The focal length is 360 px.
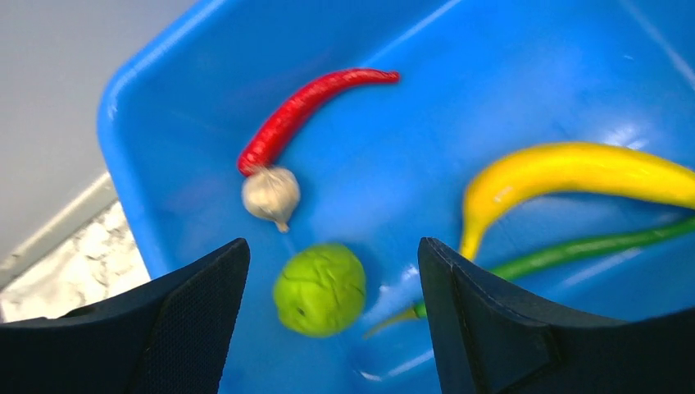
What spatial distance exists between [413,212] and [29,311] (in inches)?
18.23

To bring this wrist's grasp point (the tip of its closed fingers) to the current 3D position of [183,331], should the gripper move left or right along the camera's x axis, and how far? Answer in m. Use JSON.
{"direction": "left", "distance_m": 0.035}

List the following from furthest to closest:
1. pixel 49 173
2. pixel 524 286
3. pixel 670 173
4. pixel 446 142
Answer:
pixel 49 173 > pixel 446 142 > pixel 524 286 > pixel 670 173

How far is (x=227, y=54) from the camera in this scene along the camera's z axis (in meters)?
0.248

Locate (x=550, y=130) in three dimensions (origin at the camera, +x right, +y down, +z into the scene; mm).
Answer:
(151, -53, 266)

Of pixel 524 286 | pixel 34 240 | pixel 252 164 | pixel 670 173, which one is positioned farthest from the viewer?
pixel 34 240

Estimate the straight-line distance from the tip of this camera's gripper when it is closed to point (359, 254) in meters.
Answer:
0.154

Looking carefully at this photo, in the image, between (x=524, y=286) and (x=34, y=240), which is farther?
(x=34, y=240)

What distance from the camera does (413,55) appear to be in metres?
0.302

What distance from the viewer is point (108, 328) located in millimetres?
61

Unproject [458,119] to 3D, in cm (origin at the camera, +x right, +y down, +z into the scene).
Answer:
(8.7, -6.6, 28.6)

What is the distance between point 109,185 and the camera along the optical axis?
1.294 feet

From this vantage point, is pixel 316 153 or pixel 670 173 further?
pixel 316 153

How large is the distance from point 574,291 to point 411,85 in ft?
0.660

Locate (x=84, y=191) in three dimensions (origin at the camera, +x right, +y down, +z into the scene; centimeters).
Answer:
(-30.4, -1.1, 40.0)

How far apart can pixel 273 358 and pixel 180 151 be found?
17.0cm

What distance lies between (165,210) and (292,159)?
124 millimetres

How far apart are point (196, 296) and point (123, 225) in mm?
353

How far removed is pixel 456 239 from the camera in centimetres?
27.8

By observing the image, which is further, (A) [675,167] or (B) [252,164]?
(B) [252,164]

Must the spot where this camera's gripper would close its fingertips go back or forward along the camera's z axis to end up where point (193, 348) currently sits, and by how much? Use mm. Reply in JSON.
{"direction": "back", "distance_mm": 54}

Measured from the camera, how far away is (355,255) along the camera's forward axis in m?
0.273

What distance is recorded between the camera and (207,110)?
0.928ft

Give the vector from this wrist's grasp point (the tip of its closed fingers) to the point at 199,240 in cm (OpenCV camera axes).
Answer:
(-9.8, 0.8, 9.7)

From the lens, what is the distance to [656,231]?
235mm

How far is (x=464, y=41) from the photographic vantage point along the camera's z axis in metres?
0.290

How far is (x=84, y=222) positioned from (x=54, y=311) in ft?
0.352
